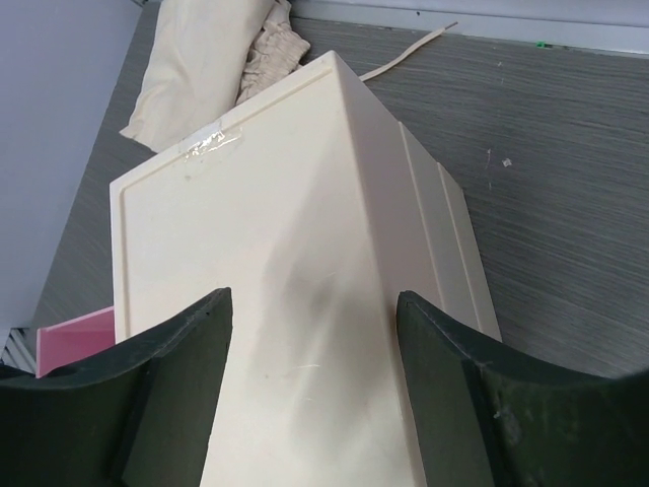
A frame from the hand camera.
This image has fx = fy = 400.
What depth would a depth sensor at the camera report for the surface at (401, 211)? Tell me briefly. Looks like 19.0 centimeters.
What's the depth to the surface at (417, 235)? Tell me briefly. Roughly 20.2 centimeters.
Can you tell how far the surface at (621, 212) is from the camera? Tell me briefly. Roughly 30.6 centimeters from the viewpoint.
